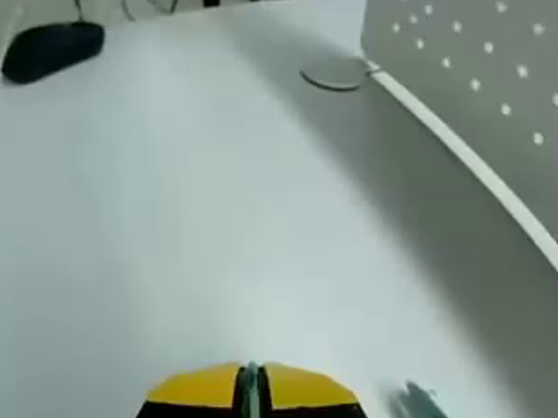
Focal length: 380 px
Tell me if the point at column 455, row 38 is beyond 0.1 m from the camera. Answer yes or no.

yes

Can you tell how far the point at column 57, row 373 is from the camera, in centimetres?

12.5 cm

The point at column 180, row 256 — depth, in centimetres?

16.9 cm

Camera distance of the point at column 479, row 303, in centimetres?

16.1 cm

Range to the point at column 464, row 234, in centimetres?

18.7 cm

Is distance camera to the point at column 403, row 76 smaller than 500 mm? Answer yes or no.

yes

